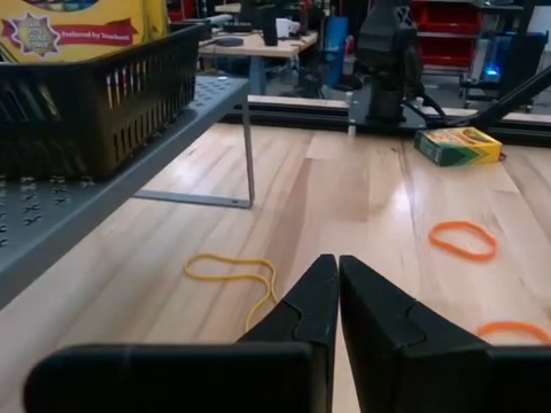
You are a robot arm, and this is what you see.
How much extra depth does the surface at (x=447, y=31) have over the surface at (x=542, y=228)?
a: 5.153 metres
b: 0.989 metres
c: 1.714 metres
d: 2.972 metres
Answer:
d
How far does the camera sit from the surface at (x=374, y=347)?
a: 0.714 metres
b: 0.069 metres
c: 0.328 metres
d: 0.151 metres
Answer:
b
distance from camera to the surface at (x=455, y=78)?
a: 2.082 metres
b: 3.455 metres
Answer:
b
